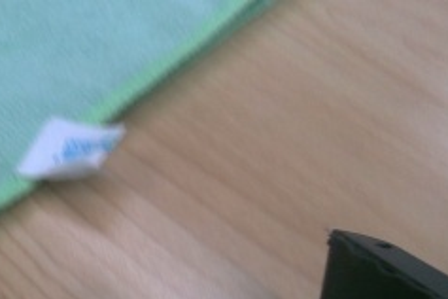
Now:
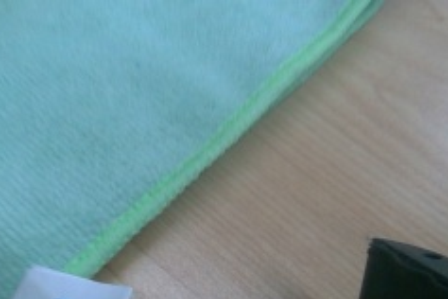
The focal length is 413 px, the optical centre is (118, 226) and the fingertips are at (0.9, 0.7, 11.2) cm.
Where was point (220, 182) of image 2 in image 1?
[197, 76]
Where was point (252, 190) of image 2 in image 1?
[224, 85]
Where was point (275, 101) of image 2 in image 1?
[241, 11]
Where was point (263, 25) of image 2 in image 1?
out of view
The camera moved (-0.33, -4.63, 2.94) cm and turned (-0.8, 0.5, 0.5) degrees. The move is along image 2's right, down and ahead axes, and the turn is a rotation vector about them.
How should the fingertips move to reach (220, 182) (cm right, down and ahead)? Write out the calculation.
Match in image 1: (197, 76)
Lens distortion: small
With the camera's turn undone = (197, 76) rotated by (0.8, -0.5, -0.5) degrees = (192, 69)
Disparity in y = 69 - 182 = -113 px
Pixels from centre = 69 - 226 = -157 px
Depth = (focal length · move down - pixels from centre · move ahead) / disparity = (413 · (-4.63) - (-157) · 2.94) / (-113) = (-1912.19 - (-461.58)) / (-113) = -1450.61 / (-113) = 12.8 cm
Right of the camera = (x - centre x) · depth / focal length = (220 - 118) · 12.8 / 413 = 3.2 cm
Down from the camera = (y - centre y) · depth / focal length = (182 - 226) · 12.8 / 413 = -1.4 cm
Offset = (right, down, depth) - fingertips = (3.2, -1.4, 12.8) - (0.9, 0.7, 11.2) = (2.3, -2.1, 1.6) cm
Between the fingers? no
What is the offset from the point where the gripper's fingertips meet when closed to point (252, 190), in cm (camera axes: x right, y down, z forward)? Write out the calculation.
Match in image 1: (224, 85)
Lens distortion: small
With the camera's turn undone = (224, 85) rotated by (0.8, -0.5, -0.5) degrees = (219, 78)
Disparity in y = 78 - 190 = -112 px
Pixels from centre = 78 - 226 = -148 px
Depth = (focal length · move down - pixels from centre · move ahead) / disparity = (413 · (-4.63) - (-148) · 2.94) / (-112) = (-1912.19 - (-435.12)) / (-112) = -1477.07 / (-112) = 13.2 cm
Right of the camera = (x - centre x) · depth / focal length = (252 - 118) · 13.2 / 413 = 4.3 cm
Down from the camera = (y - centre y) · depth / focal length = (190 - 226) · 13.2 / 413 = -1.2 cm
Offset = (right, down, depth) - fingertips = (4.3, -1.2, 13.2) - (0.9, 0.7, 11.2) = (3.4, -1.9, 2.0) cm
Between the fingers? no
